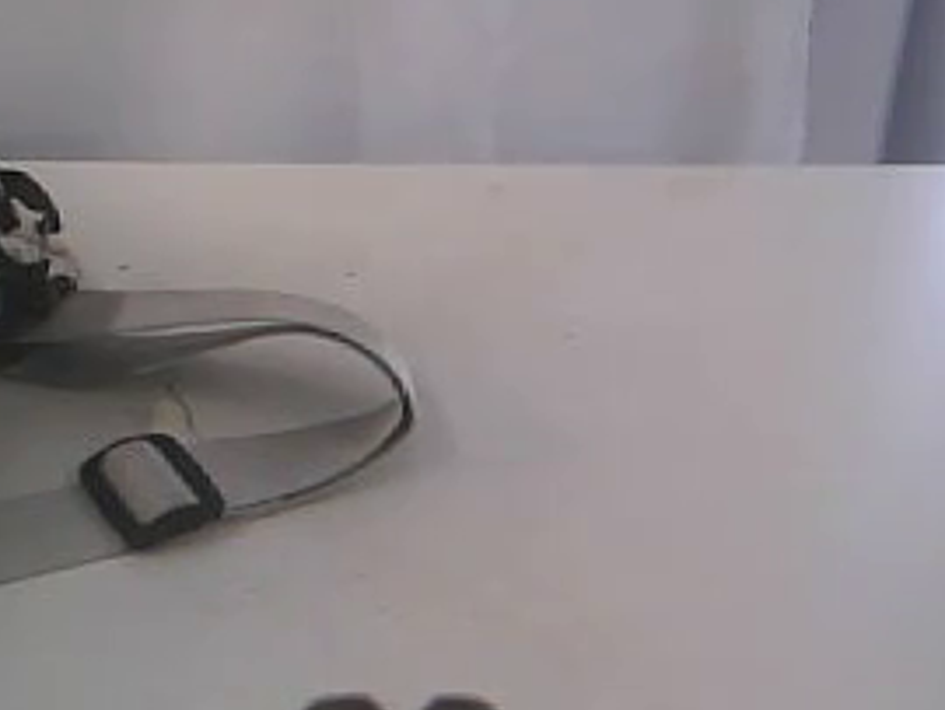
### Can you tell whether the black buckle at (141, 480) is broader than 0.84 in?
yes

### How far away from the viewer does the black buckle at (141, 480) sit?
About 19.9 in.

